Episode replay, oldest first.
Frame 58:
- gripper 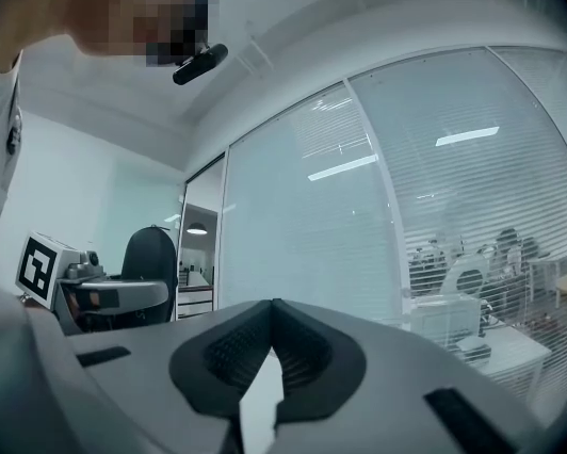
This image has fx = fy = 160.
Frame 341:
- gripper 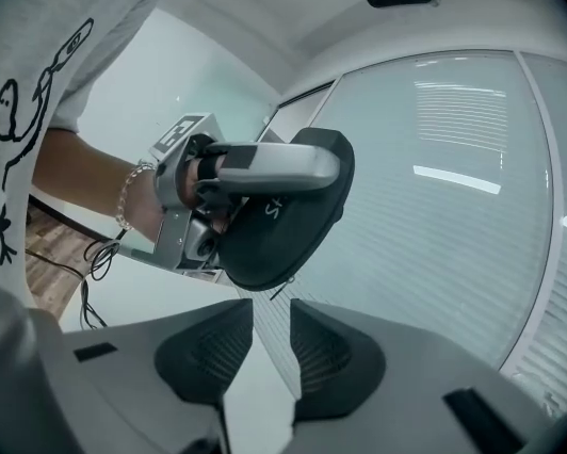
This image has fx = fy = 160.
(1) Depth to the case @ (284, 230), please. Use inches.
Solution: 4.1 inches
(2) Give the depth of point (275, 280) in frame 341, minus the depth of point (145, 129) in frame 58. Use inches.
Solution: -54.4 inches
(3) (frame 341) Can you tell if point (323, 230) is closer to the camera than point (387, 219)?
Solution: yes
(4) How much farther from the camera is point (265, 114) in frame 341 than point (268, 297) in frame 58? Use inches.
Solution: 28.8 inches
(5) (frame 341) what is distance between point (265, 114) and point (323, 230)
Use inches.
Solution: 76.3 inches
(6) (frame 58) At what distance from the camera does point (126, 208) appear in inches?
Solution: 48.3 inches
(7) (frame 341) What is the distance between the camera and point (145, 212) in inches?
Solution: 4.9 inches
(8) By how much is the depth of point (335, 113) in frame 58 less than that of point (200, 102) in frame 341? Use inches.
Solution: 16.9 inches
